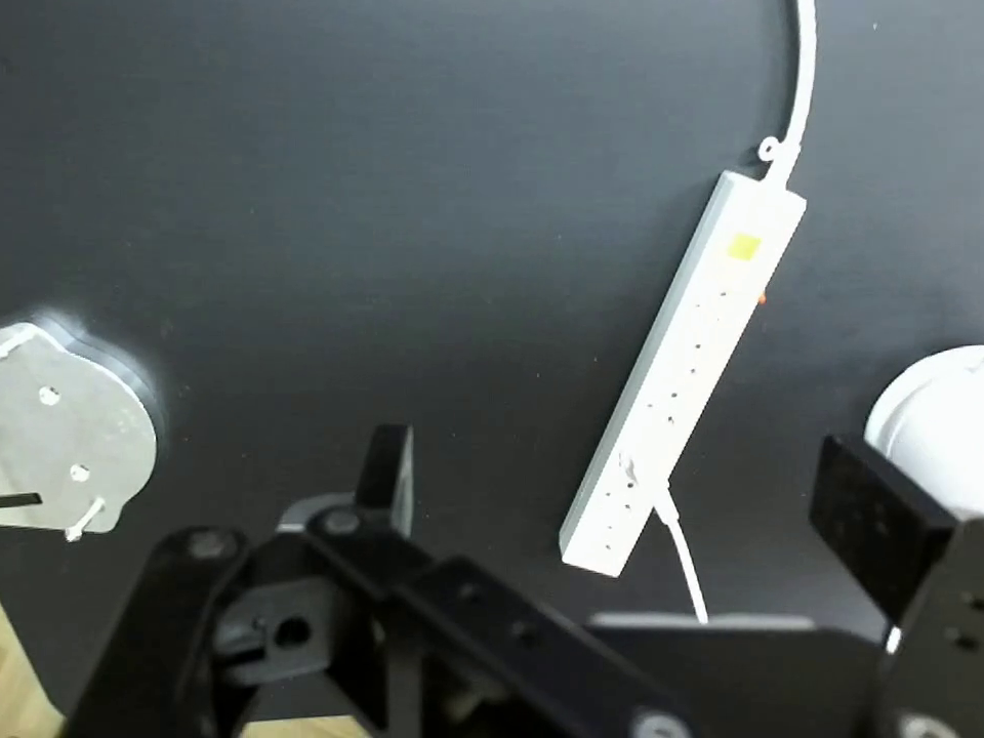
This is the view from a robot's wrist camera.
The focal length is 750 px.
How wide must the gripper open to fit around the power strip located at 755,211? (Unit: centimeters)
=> 5.9 centimeters
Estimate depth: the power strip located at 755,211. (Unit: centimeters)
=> 50.1 centimeters
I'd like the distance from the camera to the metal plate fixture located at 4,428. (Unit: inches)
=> 23.8 inches
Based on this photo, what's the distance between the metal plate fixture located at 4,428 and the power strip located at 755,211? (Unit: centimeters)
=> 59.4 centimeters
